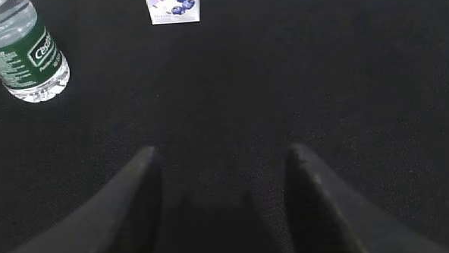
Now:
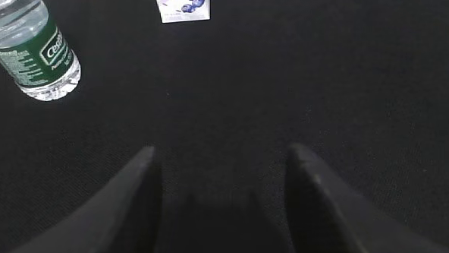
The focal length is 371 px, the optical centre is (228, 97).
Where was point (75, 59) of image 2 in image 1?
[64, 61]
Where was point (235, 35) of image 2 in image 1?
[225, 37]
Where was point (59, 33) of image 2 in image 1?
[47, 34]
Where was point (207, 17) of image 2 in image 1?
[197, 19]
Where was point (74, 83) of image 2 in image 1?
[63, 85]
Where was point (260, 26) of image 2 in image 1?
[250, 29]
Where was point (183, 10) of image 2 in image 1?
[173, 12]
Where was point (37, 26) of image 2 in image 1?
[25, 28]
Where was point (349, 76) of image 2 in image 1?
[337, 78]
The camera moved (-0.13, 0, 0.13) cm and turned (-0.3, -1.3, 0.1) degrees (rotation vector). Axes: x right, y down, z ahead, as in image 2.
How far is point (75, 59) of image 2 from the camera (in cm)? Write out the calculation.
Same point in image 1: (64, 61)
Lens distortion: small
With the camera's turn undone = (64, 61) rotated by (0.3, 1.3, -0.1) degrees = (74, 60)
Parallax in x = 74 - 75 = -1 px, too small to triangulate
Depth: about 33.9 cm
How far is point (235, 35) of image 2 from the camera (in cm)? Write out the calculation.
Same point in image 1: (225, 37)
Lens distortion: small
With the camera's turn undone = (225, 37) rotated by (0.3, 1.3, -0.1) degrees = (233, 35)
Parallax in x = 233 - 235 = -2 px, too small to triangulate
Depth: about 36.3 cm
